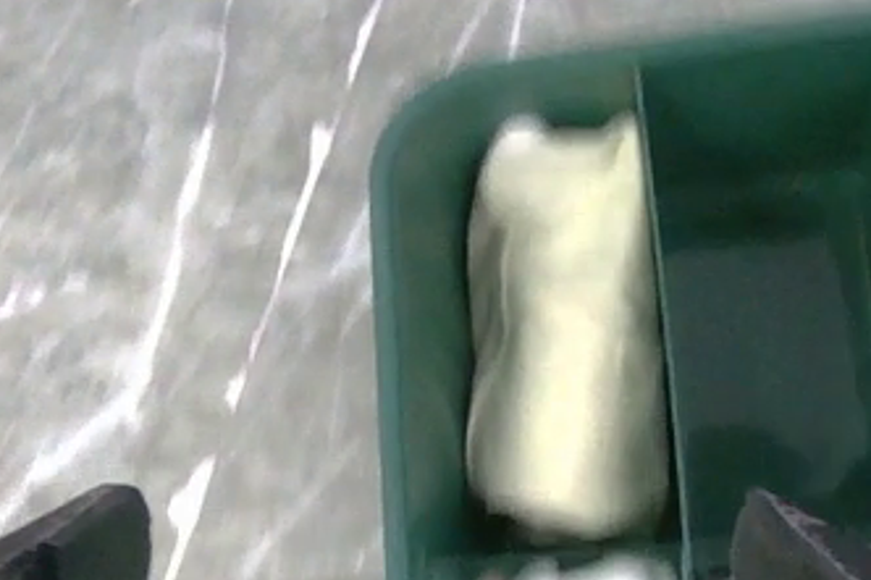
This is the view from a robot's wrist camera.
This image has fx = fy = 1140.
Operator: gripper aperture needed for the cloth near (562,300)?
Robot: 0.047 m
